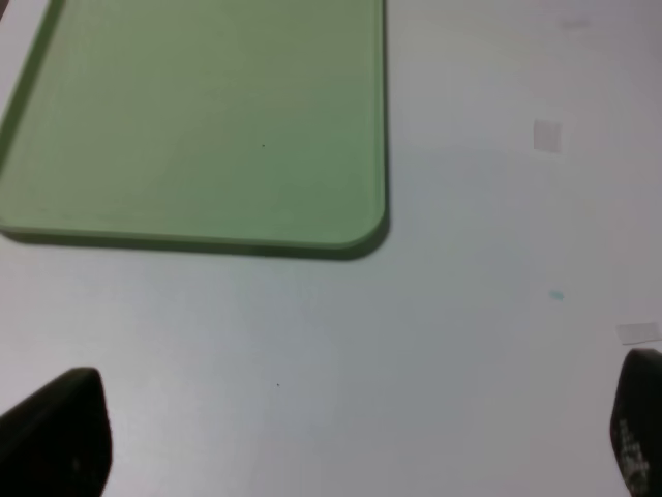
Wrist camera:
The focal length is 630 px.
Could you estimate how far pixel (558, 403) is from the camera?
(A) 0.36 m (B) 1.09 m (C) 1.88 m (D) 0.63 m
A

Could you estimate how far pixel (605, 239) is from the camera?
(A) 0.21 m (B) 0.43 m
B

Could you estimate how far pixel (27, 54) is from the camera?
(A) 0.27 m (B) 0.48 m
B

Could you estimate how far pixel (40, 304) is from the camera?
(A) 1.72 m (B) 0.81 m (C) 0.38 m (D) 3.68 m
C

